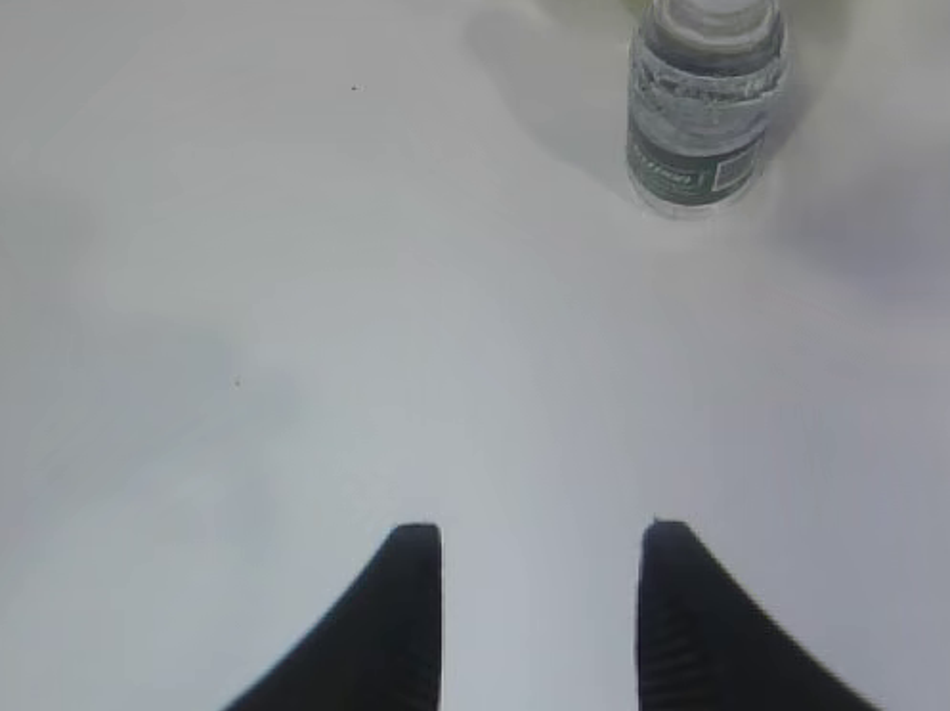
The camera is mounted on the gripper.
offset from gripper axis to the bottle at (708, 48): right 6 centimetres, up 5 centimetres
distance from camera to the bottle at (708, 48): 32 centimetres
